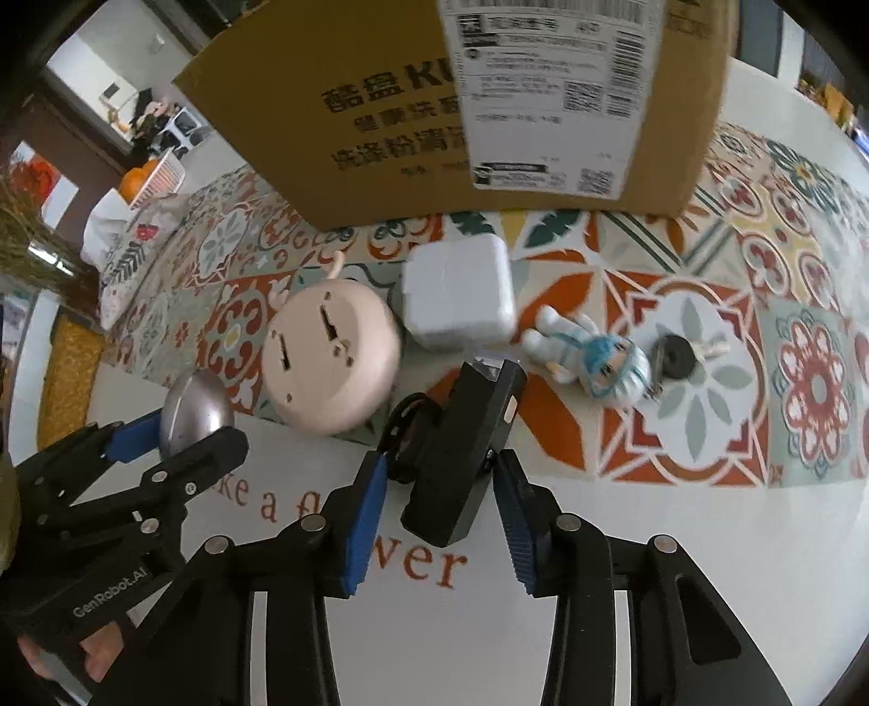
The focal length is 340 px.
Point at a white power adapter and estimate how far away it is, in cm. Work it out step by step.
Location: (457, 285)
Edge pixels: (404, 300), (512, 286)
Size in the image = √((512 − 404)² + (300 − 286)²) = 109 px
True size ≈ 4.4 cm
Distance = focal length × true size ÷ size in the image = 340 × 4.4 ÷ 109 = 13.7 cm
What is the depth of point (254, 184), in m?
0.28
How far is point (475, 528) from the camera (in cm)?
12.7
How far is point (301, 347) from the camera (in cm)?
13.6
